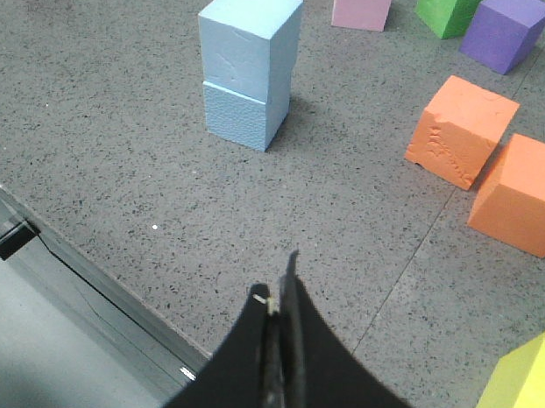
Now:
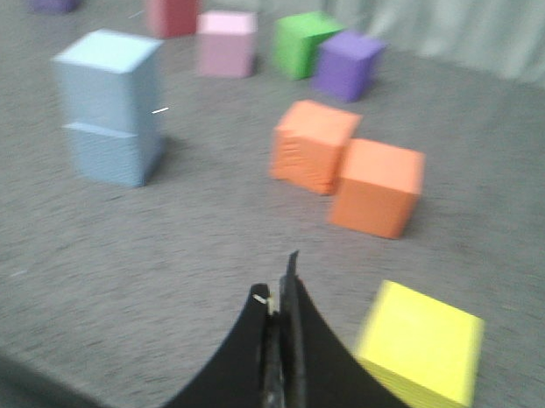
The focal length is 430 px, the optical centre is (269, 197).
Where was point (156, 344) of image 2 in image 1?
hidden
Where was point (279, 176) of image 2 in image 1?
[413, 159]
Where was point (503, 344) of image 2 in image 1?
out of view
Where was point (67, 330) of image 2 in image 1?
[196, 297]
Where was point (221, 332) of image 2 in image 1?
[341, 328]
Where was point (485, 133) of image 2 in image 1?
out of view
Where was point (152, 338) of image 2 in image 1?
hidden
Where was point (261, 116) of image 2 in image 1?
[397, 81]
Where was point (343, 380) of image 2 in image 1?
on the gripper
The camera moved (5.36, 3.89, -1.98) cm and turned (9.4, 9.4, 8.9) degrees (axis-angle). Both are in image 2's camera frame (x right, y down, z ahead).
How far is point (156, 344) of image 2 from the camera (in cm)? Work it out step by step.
Match in image 1: hidden, so can't triangulate
Estimated depth ≈ 29.8 cm
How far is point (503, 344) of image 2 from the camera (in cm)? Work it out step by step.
Match in image 1: out of view, so can't triangulate
Estimated depth ≈ 32.5 cm
